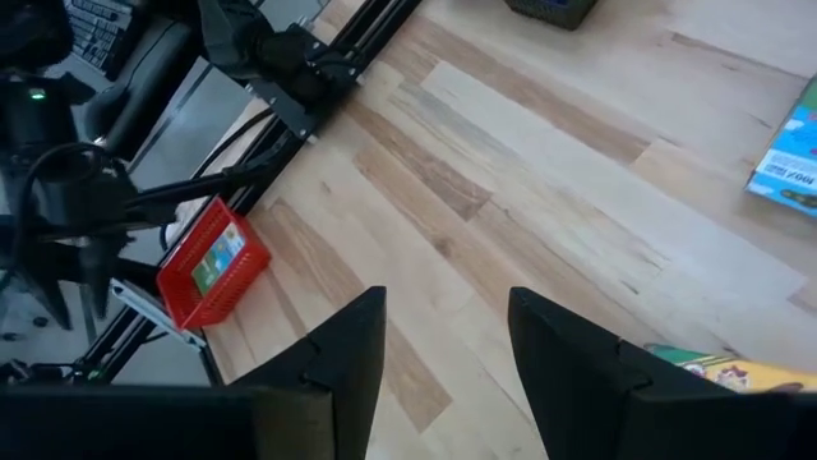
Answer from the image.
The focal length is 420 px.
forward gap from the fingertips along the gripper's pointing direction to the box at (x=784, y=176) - 0.193m
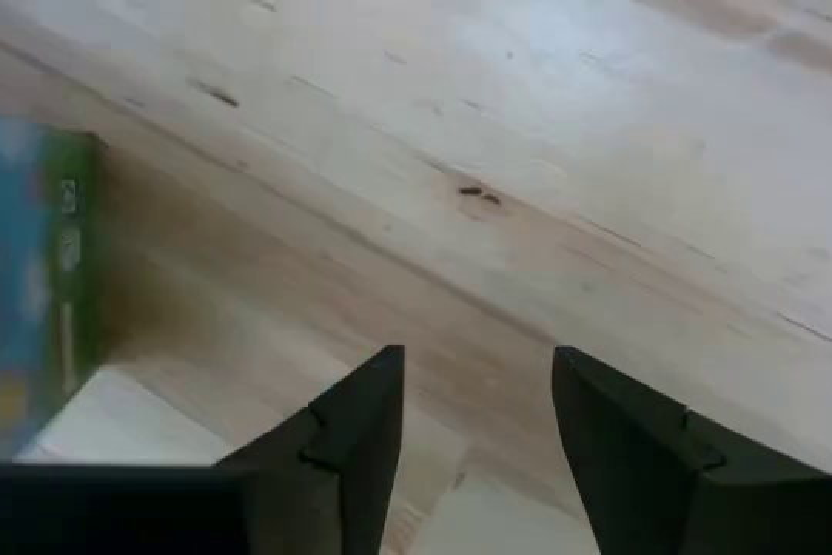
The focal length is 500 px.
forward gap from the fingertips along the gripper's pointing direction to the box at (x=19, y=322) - 0.015m
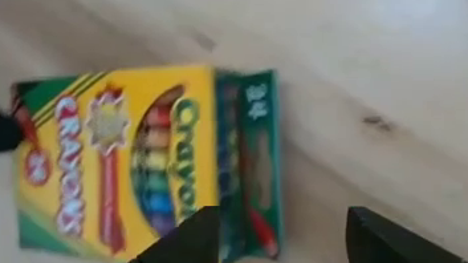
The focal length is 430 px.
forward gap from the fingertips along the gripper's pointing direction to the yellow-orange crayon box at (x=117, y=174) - 0.052m
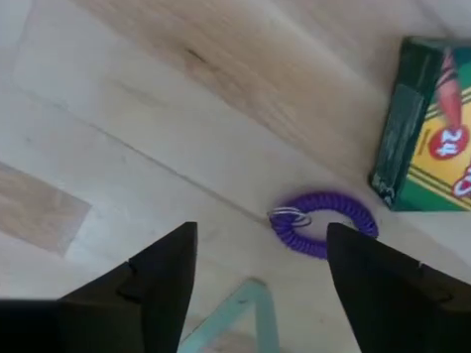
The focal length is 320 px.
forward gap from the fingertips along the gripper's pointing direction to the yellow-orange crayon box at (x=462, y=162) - 0.032m
